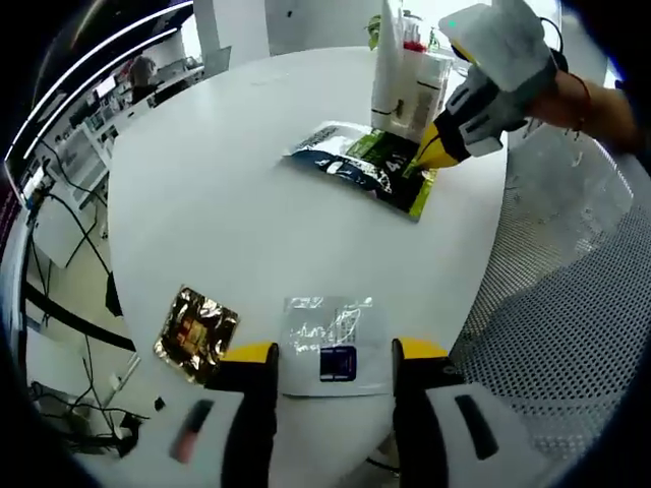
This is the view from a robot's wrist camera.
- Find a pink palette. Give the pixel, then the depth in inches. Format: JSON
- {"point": null, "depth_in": null}
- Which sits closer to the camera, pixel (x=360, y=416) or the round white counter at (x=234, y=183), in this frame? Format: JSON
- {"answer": "pixel (x=360, y=416)"}
